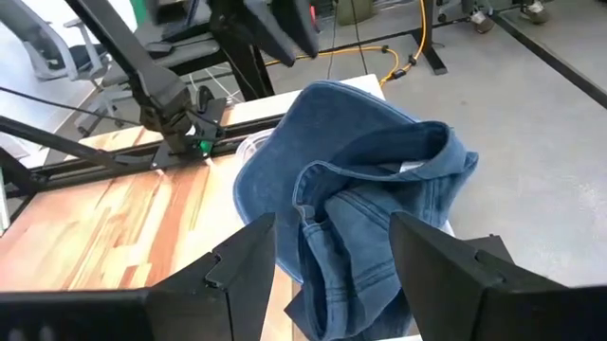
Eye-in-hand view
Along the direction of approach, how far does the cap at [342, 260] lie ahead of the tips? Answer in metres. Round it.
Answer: 0.11m along the approach axis.
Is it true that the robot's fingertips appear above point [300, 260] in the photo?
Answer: Yes.
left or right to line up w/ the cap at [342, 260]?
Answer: Right, no doubt.
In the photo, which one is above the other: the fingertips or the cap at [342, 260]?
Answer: The fingertips appear above the cap at [342, 260] in the photo.
